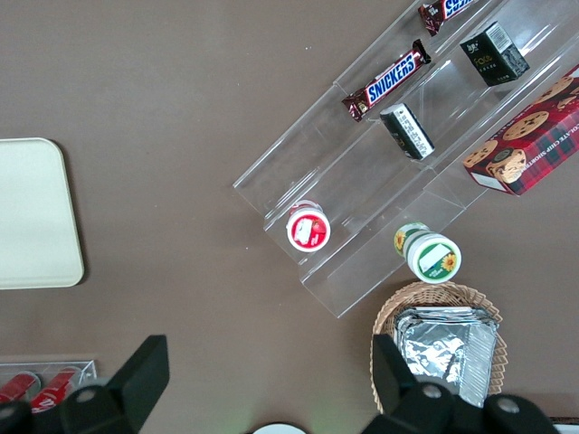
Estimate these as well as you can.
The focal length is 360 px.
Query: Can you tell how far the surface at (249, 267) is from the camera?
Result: approximately 62.6 cm
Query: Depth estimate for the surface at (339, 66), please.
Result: approximately 55.4 cm
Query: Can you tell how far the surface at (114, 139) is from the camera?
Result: approximately 57.5 cm
